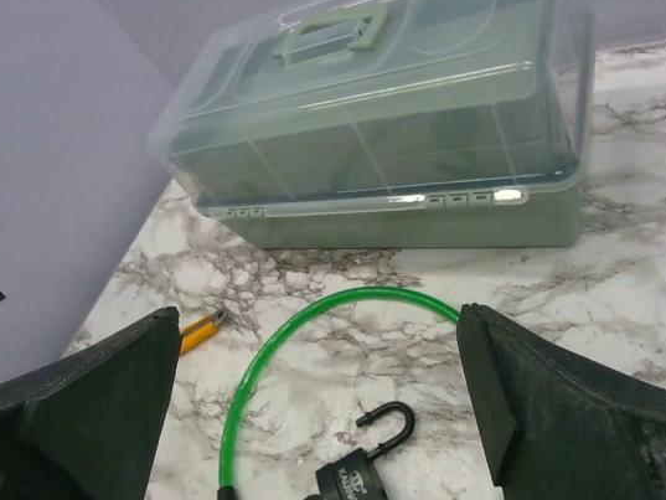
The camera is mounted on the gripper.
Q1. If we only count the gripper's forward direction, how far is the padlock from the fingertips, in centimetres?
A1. About 2.2 centimetres

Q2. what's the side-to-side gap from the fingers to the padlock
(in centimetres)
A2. 1.5 centimetres right

